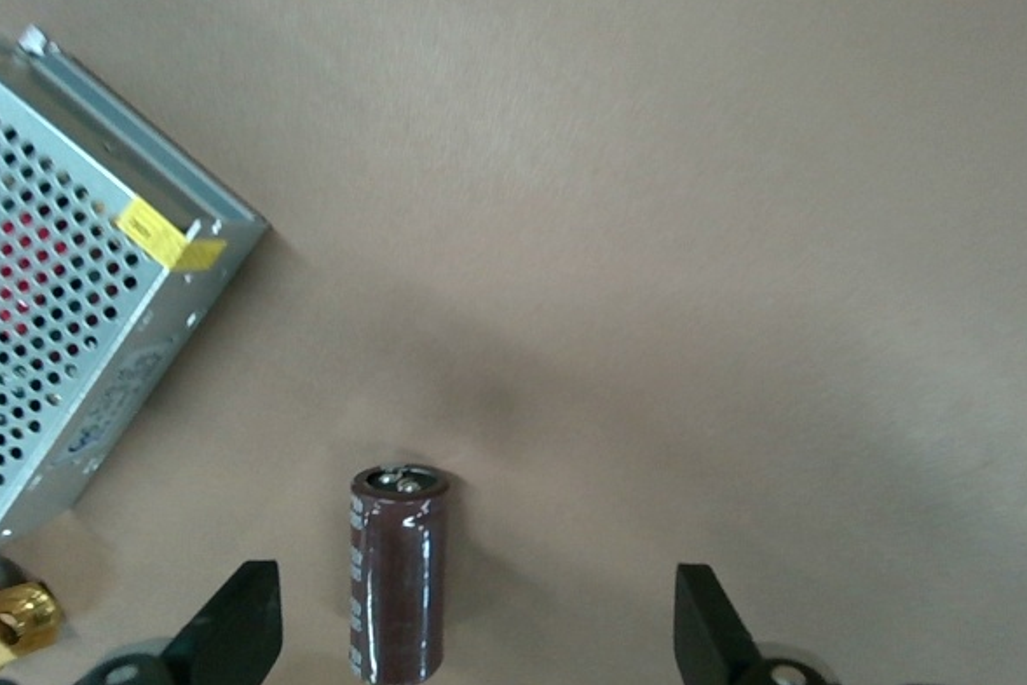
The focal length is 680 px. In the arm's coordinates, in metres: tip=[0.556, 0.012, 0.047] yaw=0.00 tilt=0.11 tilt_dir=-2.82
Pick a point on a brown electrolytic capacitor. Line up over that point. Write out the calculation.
Brown electrolytic capacitor: at (396, 577)
Where the gripper would land: (505, 517)
Gap right in the image ≈ -0.029 m
Gap up in the image ≈ -0.010 m
Image right, in the arm's axes = (cos(yaw), sin(yaw)) = (cos(0.00), sin(0.00)) = (1.000, 0.000)
Image up, in the arm's axes = (-sin(yaw), cos(yaw)) = (0.000, 1.000)
Move = gap right × image right + gap up × image up = -0.029 × (1.000, 0.000) + (-0.010) × (0.000, 1.000) = (-0.029, -0.010) m
Goal = tip + move = (0.556, 0.012) + (-0.029, -0.010) = (0.527, 0.002) m
Length of the move = √((-0.029)² + (-0.010)²) = 0.031 m
Lined up before moving (within 0.02 m)? 0.031 ≥ 0.02, so no
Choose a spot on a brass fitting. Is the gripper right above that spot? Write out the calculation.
Brass fitting: at (2, 619)
Where the gripper would land: (505, 517)
Gap right in the image ≈ -0.174 m
Gap up in the image ≈ -0.037 m
Image right, in the arm's axes = (cos(yaw), sin(yaw)) = (cos(0.00), sin(0.00)) = (1.000, 0.000)
Image up, in the arm's axes = (-sin(yaw), cos(yaw)) = (0.000, 1.000)
Move = gap right × image right + gap up × image up = -0.174 × (1.000, 0.000) + (-0.037) × (0.000, 1.000) = (-0.174, -0.037) m
Goal = tip + move = (0.556, 0.012) + (-0.174, -0.037) = (0.382, -0.025) m
Length of the move = √((-0.174)² + (-0.037)²) = 0.178 m
Lined up (within 0.02 m)? 0.178 ≥ 0.02, so no
